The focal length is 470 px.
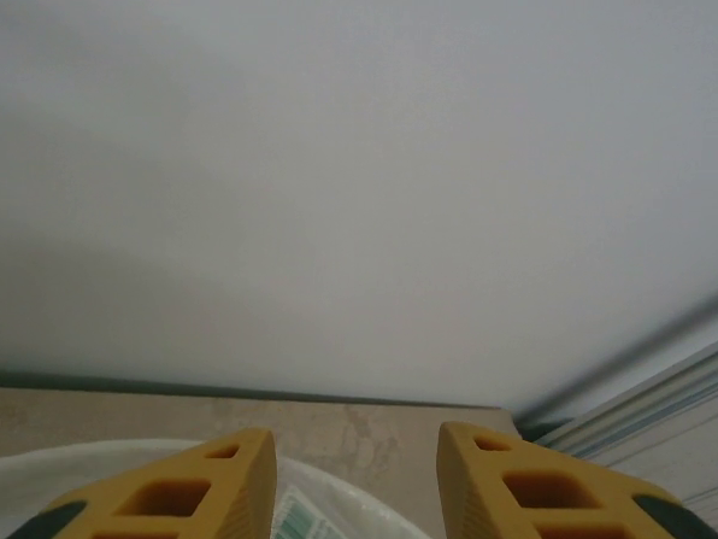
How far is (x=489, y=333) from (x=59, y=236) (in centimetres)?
44.9

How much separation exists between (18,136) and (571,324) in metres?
0.596

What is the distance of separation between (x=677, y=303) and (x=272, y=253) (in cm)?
57.5

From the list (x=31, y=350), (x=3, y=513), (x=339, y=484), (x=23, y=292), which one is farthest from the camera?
(x=31, y=350)

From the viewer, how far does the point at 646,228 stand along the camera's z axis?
1.569ft

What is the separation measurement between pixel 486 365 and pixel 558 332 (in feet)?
0.337

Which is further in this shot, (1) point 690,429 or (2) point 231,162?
(1) point 690,429

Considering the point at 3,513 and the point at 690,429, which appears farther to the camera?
the point at 690,429

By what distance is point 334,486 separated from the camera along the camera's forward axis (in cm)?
14.7

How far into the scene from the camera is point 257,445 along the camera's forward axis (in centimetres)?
8.2

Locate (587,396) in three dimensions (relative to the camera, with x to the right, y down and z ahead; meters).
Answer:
(0.367, 0.203, 0.756)

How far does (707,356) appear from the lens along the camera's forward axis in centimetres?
63.8

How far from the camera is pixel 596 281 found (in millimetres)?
536

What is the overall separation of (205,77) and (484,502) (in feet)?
0.824

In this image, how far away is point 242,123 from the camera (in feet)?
0.904

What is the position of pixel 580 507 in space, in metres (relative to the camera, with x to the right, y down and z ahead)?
(0.030, 0.032, 0.064)

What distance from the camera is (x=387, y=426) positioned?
603 millimetres

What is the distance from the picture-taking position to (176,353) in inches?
17.12

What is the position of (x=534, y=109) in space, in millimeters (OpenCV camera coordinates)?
(121, -110, 325)

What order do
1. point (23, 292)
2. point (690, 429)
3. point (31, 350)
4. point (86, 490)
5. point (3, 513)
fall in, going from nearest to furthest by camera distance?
point (86, 490) < point (3, 513) < point (23, 292) < point (31, 350) < point (690, 429)

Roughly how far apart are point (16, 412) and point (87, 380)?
6.7 cm

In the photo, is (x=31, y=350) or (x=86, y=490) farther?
(x=31, y=350)

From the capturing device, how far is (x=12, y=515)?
109 mm
